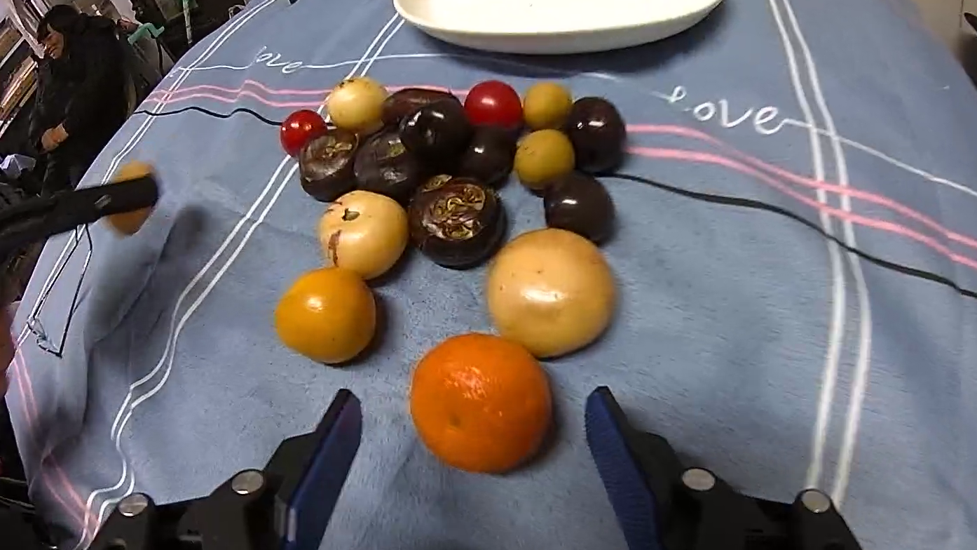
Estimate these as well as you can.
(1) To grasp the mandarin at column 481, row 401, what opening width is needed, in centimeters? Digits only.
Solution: 5
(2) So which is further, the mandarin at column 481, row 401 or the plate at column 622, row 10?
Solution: plate
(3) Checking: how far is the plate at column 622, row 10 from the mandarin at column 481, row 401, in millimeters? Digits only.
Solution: 281
